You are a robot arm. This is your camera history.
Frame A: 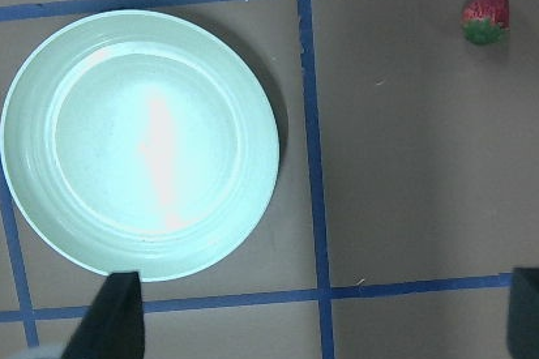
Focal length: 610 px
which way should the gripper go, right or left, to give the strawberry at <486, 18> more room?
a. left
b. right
a.

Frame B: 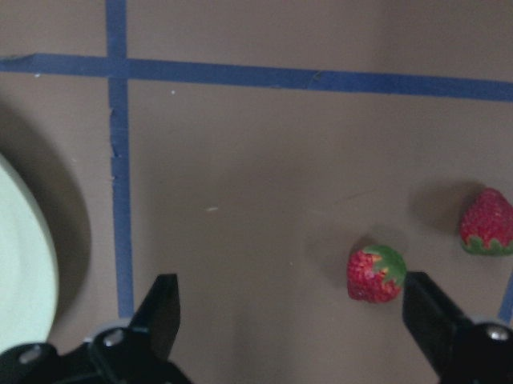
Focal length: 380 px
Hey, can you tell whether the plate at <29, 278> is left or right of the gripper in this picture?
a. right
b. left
b.

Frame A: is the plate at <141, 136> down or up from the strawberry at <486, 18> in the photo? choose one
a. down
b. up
a.

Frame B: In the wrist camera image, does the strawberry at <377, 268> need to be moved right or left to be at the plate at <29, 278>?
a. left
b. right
a.

